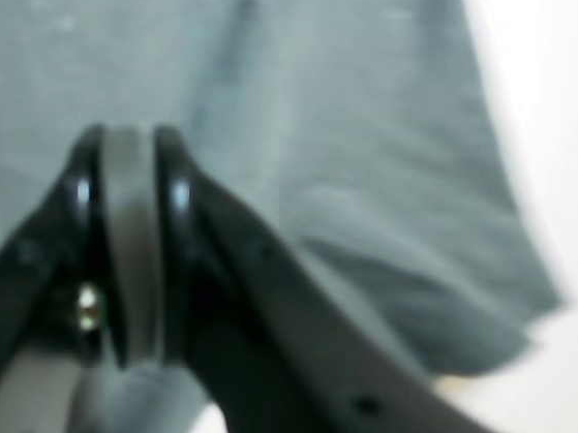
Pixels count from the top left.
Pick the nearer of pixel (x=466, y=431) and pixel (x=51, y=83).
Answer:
Pixel (x=466, y=431)
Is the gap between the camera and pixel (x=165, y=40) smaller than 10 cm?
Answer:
No
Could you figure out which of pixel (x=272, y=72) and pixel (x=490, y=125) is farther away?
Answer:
Pixel (x=490, y=125)
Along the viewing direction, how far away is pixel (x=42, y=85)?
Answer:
17.6 cm
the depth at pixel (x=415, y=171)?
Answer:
23.4 cm
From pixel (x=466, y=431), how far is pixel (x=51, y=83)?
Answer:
16.4 cm
